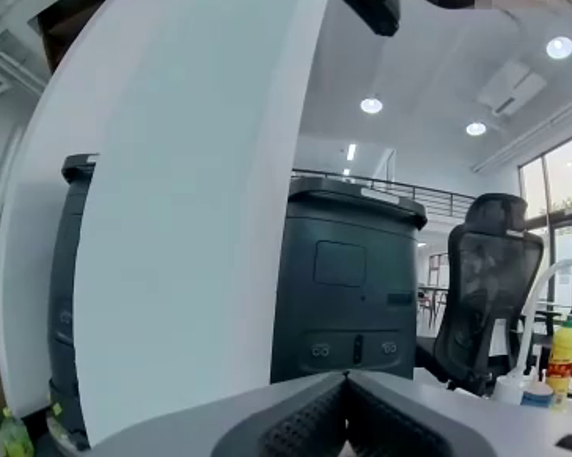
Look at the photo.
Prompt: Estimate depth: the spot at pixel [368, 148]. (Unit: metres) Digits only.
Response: 6.105

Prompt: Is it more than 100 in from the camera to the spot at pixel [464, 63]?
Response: Yep.

